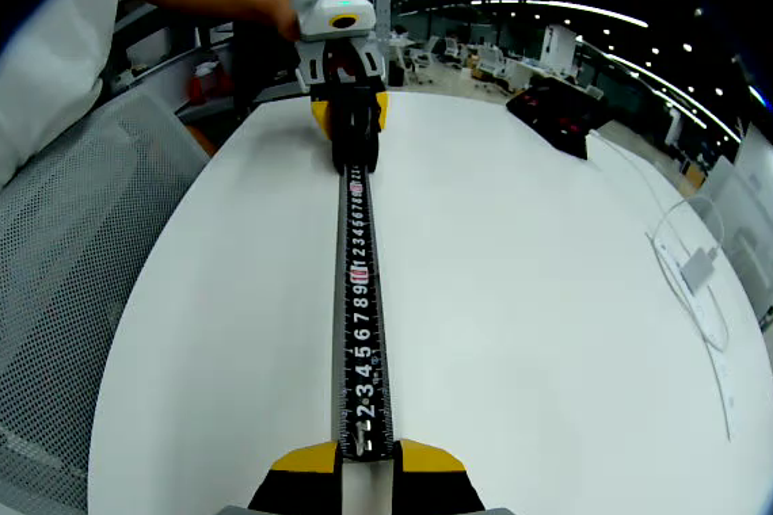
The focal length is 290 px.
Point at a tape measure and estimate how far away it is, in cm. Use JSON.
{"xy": [366, 437], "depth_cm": 11.6}
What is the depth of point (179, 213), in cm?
23.9
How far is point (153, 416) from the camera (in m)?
0.127
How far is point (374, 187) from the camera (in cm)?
25.1
